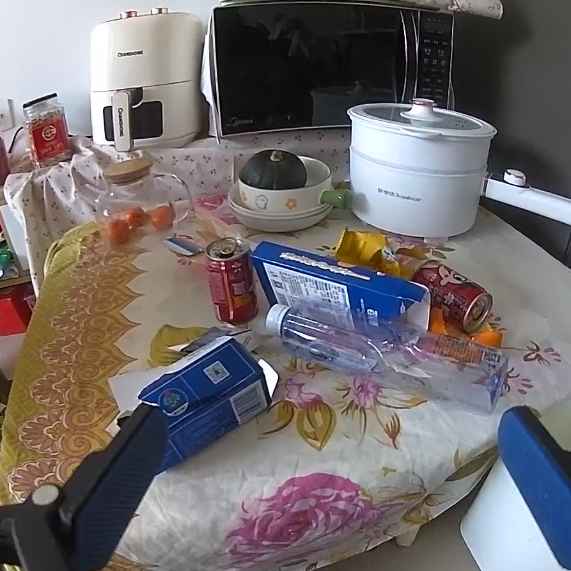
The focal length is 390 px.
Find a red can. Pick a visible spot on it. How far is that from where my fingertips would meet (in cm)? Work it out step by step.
Where the fingertips would meet: pixel (331, 401), depth ≈ 13.1 cm
Red can: pixel (229, 273), depth ≈ 39.3 cm
Forward = object depth - fingertip depth = 39.3 - 13.1 = 26.2 cm
Right of the fingertips ≈ -10.4 cm
Down from the fingertips ≈ -6.1 cm
Total distance = sqrt(forward^2 + right^2 + down^2) = sqrt(26.2^2 + (-10.4)^2 + (-6.1)^2) = 28.8 cm
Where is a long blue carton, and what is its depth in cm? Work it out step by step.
Position in the image: (290, 275)
Opposite edges: (255, 269), (429, 311)
Span in the image = sqrt((429 - 255)^2 + (311 - 269)^2) = 179 px
Real span ≈ 18.0 cm
Distance from the camera = focal length * real span / span in the image = 390 * 18.0 / 179 = 39.2 cm
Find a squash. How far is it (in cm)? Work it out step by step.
Position in the image: (269, 169)
Opposite edges: (240, 170), (306, 170)
Span in the image = 306 - 240 = 66 px
Real span ≈ 10.2 cm
Distance from the camera = focal length * real span / span in the image = 390 * 10.2 / 66 = 60.3 cm
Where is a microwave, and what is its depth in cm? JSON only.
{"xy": [290, 62], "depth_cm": 59.2}
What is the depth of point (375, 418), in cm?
33.3
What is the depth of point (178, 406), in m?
0.265
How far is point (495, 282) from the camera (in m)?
0.505
